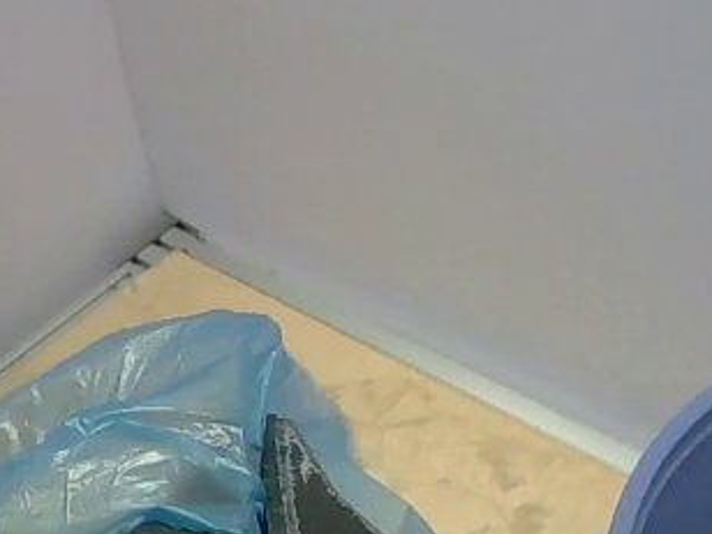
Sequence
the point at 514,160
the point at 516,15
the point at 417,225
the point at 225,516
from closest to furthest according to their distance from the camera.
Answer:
the point at 225,516 < the point at 516,15 < the point at 514,160 < the point at 417,225

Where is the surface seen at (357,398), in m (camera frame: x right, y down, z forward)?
(0.000, 0.096, 0.662)

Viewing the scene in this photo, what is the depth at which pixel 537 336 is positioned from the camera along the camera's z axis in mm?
636

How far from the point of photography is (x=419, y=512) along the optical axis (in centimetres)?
58.6

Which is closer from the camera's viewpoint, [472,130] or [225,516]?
[225,516]

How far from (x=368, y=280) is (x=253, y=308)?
0.328 ft

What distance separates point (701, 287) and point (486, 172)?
145 millimetres

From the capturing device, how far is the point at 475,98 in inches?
22.11

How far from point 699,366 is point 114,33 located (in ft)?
1.684

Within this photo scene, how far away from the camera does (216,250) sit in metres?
0.811

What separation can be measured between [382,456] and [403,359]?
9.2 centimetres

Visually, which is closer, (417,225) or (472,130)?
(472,130)

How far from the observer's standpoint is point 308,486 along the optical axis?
108mm

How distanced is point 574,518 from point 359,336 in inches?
8.60

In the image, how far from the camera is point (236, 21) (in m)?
0.655

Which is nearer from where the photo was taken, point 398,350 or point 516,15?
point 516,15

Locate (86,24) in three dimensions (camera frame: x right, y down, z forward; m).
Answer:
(-0.216, -0.194, 0.724)

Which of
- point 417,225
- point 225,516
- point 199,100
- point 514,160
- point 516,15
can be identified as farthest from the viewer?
point 199,100

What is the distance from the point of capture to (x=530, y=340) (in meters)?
0.644

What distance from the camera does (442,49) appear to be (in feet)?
1.828

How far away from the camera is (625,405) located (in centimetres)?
61.8

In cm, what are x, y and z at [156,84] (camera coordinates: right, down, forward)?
(-16.7, -15.1, 75.6)

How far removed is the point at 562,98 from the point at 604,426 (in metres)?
0.232
